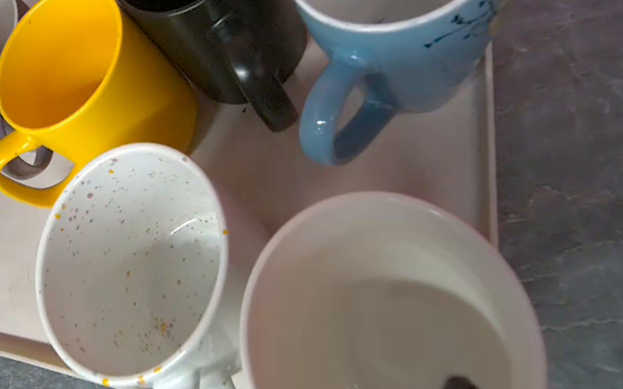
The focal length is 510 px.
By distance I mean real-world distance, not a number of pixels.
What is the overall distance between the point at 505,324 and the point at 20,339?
0.276m

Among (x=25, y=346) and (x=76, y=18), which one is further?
(x=25, y=346)

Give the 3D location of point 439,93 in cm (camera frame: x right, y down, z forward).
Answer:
(5.5, -4.5, 25.3)

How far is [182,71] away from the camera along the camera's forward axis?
286 mm

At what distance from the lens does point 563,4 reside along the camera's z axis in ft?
0.947

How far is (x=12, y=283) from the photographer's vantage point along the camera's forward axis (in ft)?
1.036

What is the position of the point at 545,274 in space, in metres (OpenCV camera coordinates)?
(0.095, 0.029, 0.260)

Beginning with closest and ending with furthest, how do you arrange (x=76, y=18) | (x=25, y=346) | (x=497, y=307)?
(x=497, y=307)
(x=76, y=18)
(x=25, y=346)

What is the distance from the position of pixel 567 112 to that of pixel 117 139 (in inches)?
8.47

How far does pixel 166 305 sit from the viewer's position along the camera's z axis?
0.919 feet

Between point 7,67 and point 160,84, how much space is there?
0.085m

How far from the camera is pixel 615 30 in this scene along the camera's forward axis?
0.920 feet

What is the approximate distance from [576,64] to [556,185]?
0.189 feet

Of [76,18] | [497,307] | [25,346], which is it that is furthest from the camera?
[25,346]

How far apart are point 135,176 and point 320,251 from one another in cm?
9.3

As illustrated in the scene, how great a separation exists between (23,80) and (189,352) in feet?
0.567

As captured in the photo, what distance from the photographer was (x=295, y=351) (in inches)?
7.81

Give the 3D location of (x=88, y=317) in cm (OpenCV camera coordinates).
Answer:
(-10.1, 5.3, 22.4)

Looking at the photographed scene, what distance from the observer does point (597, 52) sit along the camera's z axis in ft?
0.916

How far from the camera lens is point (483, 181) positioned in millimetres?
270

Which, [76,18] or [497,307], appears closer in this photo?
[497,307]

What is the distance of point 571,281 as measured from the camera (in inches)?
10.15
